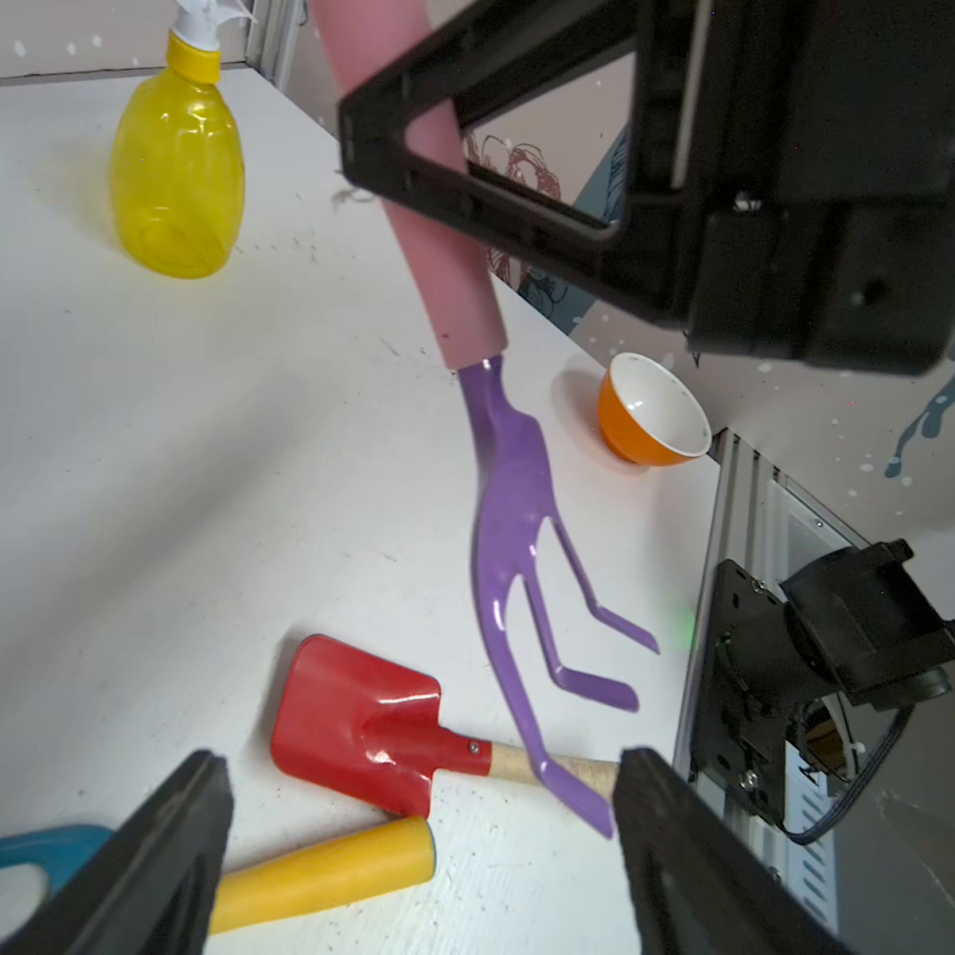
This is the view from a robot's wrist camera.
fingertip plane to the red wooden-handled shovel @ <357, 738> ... 13 cm
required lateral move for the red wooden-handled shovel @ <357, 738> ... Left
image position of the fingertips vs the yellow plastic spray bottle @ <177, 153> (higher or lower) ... Lower
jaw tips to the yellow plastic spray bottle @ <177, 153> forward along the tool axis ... 33 cm
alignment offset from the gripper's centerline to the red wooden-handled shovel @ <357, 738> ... 3 cm to the left / 15 cm down
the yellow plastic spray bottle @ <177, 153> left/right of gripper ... Left
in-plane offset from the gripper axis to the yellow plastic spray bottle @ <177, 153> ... 16 cm to the left / 10 cm up
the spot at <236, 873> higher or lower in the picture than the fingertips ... Lower
